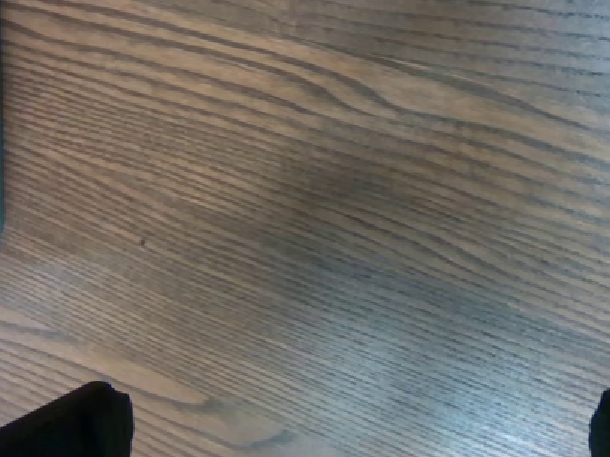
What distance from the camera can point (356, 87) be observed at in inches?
6.73

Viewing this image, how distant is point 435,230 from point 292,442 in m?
0.122

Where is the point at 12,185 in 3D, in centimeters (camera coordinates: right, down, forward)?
(-13.9, -2.0, 24.7)

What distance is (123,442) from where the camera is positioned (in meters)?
0.103

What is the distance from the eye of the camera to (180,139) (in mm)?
204

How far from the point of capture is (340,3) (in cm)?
16.7

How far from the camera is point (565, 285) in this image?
15.9cm

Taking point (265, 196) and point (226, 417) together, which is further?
point (226, 417)

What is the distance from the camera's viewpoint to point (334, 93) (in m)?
0.175

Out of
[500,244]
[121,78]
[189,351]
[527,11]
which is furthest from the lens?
[189,351]

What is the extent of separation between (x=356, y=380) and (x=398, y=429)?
2.8 cm

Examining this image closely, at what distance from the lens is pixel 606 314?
0.512 ft

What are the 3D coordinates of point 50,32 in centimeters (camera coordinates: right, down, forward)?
(-10.6, -8.2, 21.6)

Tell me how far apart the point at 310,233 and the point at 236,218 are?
0.032 meters

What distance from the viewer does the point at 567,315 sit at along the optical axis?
0.161m

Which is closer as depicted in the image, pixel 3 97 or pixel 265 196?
pixel 265 196

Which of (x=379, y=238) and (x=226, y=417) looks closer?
(x=379, y=238)

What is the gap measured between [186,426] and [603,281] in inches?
7.90

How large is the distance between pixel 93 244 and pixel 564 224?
0.664ft

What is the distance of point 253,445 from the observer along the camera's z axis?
23.2 centimetres

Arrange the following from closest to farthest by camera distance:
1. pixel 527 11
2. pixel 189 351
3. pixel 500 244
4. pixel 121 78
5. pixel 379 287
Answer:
pixel 527 11 < pixel 500 244 < pixel 379 287 < pixel 121 78 < pixel 189 351

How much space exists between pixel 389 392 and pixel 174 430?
4.66 inches

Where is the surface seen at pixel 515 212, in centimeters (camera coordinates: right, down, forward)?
(7.2, -0.5, 16.0)
